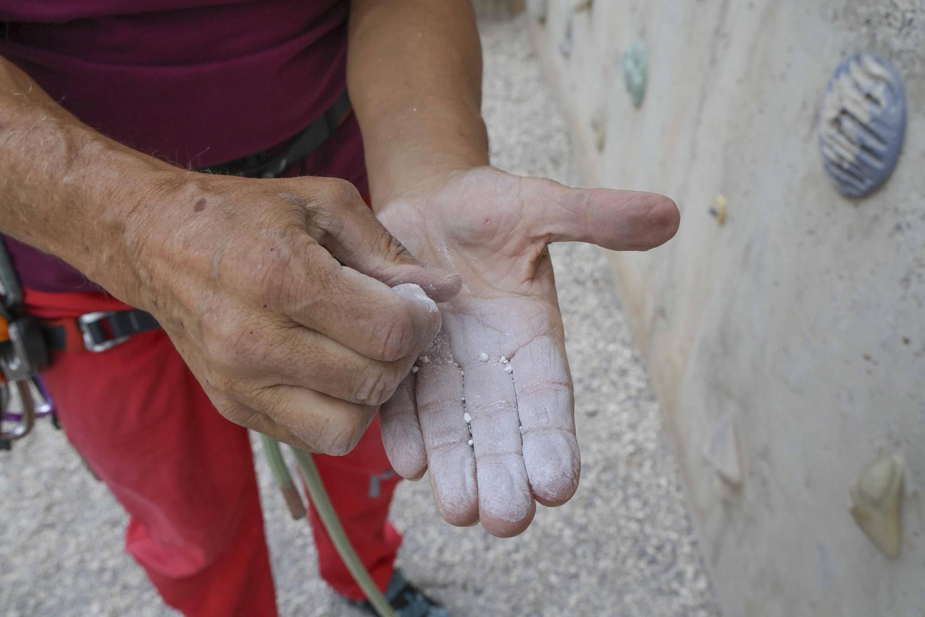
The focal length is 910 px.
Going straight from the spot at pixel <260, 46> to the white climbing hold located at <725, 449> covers 26.3 inches.
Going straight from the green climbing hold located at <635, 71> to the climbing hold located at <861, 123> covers 28.0 inches.
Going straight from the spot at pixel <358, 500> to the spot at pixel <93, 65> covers 20.4 inches.
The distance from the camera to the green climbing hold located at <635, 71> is 55.8 inches.
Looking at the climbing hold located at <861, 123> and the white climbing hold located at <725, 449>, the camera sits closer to the climbing hold.
